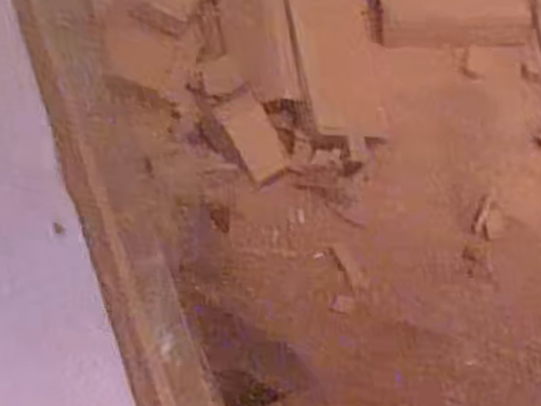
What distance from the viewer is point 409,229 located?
114.8 centimetres

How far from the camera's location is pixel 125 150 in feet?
3.637

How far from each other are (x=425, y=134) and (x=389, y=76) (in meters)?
0.115

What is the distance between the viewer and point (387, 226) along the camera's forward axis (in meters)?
1.144

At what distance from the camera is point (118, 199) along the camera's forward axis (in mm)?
1072

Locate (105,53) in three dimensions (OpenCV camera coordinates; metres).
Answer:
(-0.228, -0.207, 1.167)

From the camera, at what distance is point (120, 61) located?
46.08 inches

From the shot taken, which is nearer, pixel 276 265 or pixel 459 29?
pixel 276 265

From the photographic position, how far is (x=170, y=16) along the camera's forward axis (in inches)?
48.47

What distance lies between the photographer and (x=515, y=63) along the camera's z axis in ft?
4.182

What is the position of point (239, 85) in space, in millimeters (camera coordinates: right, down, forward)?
(-44, -168, 1195)

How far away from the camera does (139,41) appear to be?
1193 millimetres

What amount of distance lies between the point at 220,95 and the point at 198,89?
3.3 cm

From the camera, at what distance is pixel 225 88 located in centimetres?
119.0

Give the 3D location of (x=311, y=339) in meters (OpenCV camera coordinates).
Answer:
(0.053, 0.174, 1.061)

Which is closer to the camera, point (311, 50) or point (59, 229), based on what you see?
point (59, 229)

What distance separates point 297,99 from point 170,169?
0.721 ft

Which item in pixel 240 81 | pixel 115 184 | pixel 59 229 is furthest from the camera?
pixel 240 81

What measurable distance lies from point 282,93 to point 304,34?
0.132 m

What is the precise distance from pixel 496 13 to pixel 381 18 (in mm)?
189

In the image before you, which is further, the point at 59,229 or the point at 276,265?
the point at 276,265

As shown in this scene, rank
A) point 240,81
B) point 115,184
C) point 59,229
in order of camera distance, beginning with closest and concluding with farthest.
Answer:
1. point 59,229
2. point 115,184
3. point 240,81

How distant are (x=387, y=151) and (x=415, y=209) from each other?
0.096m
